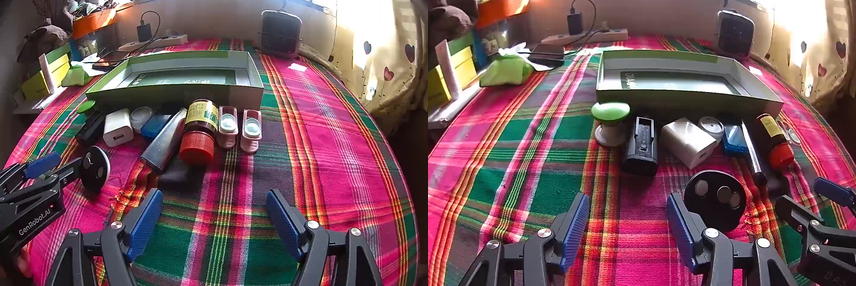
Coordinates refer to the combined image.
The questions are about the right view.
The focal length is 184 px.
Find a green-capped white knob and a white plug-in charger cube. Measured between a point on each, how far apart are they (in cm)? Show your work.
Green-capped white knob: at (610, 123), depth ≈ 15.3 cm
White plug-in charger cube: at (689, 141), depth ≈ 14.2 cm
Difference in the image plane ≈ 6.5 cm
Depth difference = 15.3 − 14.2 = 1.1 cm
Total distance = √(difference in the image plane² + depth difference²) = √(6.5² + 1.1²) = 6.6 cm
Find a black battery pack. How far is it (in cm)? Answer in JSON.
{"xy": [641, 147], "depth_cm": 13.7}
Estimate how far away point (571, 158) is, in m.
0.155
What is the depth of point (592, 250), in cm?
10.2
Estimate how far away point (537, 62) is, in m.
0.292
